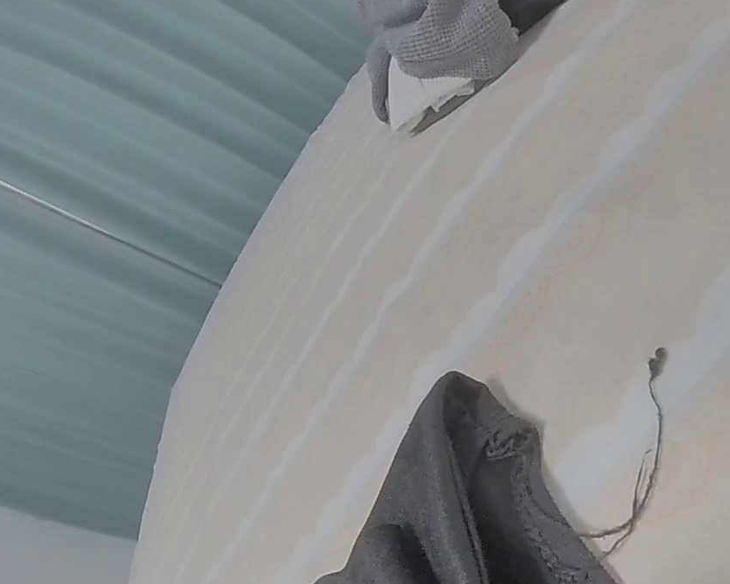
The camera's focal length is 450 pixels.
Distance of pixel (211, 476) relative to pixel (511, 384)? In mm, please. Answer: 417
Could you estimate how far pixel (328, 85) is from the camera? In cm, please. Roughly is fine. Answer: 139
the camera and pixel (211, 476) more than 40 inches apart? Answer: No.
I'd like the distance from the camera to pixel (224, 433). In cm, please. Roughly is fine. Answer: 47
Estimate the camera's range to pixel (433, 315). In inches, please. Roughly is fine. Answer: 8
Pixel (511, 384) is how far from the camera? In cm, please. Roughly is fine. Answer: 13
